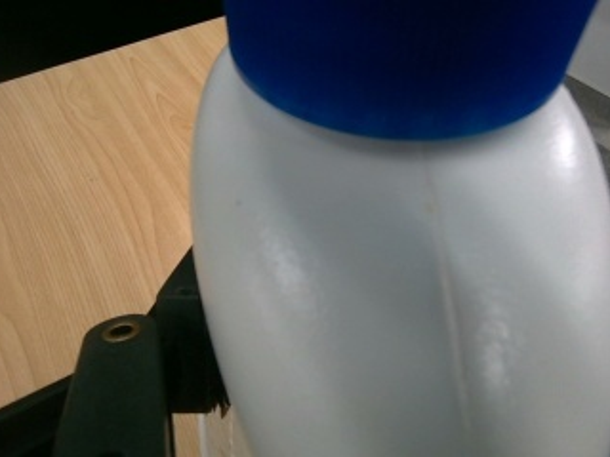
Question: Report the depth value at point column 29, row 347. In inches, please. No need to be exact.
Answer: 10 in

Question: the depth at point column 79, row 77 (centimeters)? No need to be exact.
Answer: 42 cm

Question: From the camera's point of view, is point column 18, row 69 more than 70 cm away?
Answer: yes

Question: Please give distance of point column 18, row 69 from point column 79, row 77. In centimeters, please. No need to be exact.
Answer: 86 cm

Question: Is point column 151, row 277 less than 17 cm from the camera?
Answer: no

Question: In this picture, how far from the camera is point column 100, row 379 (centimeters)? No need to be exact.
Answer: 6 cm

